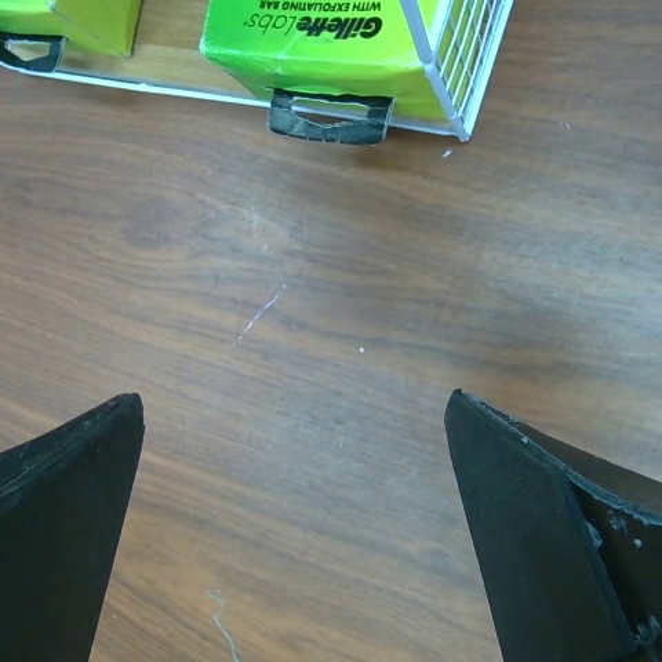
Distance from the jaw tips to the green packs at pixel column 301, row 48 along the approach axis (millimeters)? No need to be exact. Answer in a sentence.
To be level with the green packs at pixel column 301, row 48, the gripper must still advance 130 millimetres.
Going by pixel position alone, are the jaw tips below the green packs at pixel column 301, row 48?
Yes.
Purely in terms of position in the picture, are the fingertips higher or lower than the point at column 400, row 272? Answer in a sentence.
The fingertips are lower in the picture.
